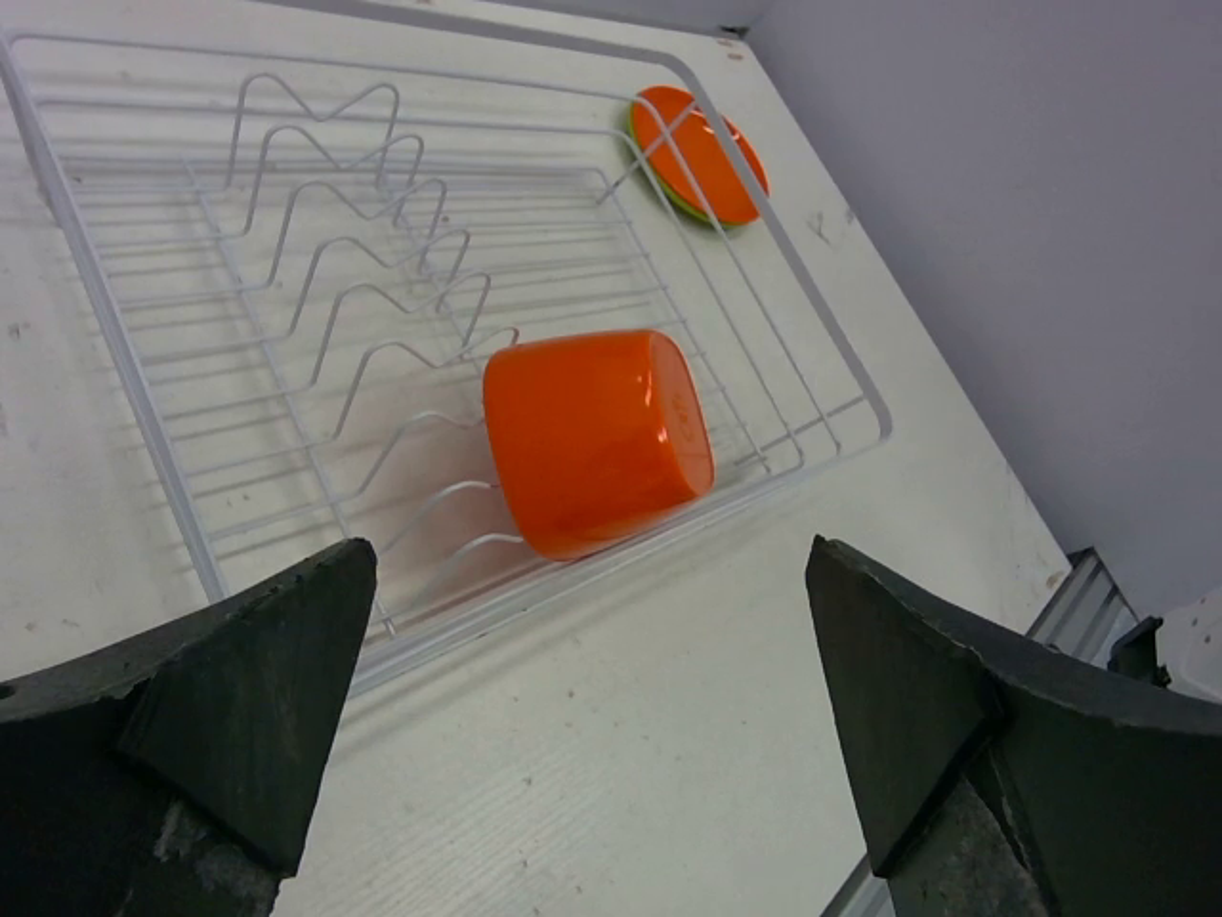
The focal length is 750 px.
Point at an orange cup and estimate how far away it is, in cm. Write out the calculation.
Pixel: (596, 421)
Edge pixels: (498, 464), (701, 413)
Size in pixels = sqrt((701 - 498)^2 + (464 - 413)^2) = 209 px
Physical size: about 10.2 cm
Depth = focal length * physical size / size in pixels = 750 * 10.2 / 209 = 36.6 cm
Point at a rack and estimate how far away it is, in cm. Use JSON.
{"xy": [312, 239], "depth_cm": 42.9}
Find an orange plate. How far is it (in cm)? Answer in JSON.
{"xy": [697, 144], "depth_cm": 69.4}
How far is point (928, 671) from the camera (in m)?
0.09
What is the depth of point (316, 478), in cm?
37.3
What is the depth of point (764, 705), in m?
0.48
